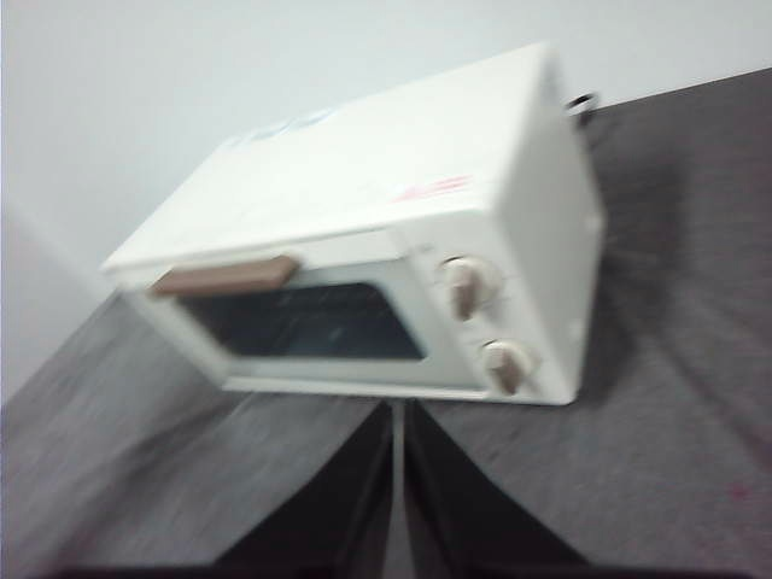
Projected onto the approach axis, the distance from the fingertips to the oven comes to 20.9 centimeters.
